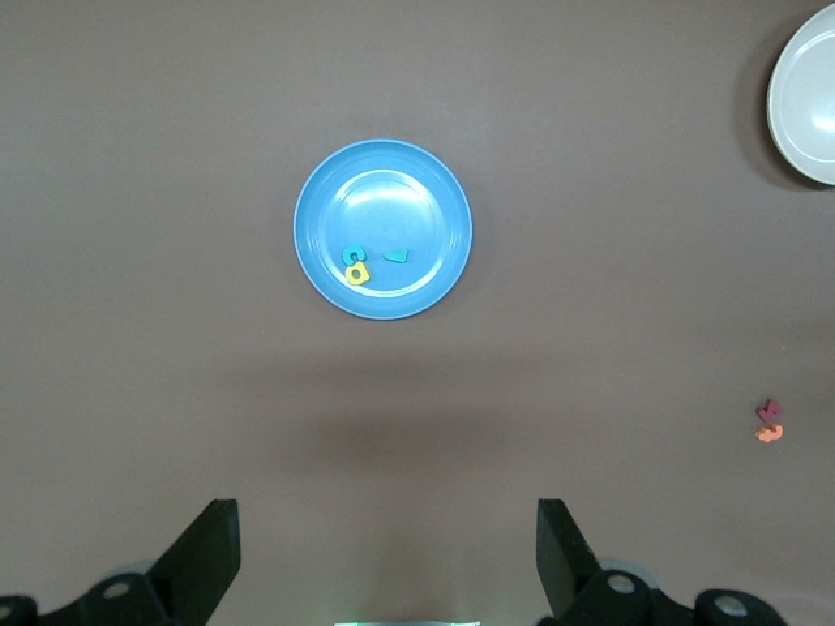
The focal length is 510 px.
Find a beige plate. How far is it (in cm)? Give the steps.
Pixel: (809, 91)
Edge pixels: (800, 28), (800, 172)
Size in pixels = 172 − 28 = 144 px
True size ≈ 15.0 cm
Distance from the camera = focal length × true size / size in pixels = 510 × 15.0 / 144 = 53.1 cm
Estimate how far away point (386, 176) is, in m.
0.57
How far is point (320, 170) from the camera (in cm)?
54.8
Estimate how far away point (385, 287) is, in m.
0.59
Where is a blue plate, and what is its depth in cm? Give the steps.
Pixel: (393, 194)
Edge pixels: (292, 230), (472, 230)
Size in pixels = 472 − 292 = 180 px
True size ≈ 19.9 cm
Distance from the camera = focal length × true size / size in pixels = 510 × 19.9 / 180 = 56.4 cm
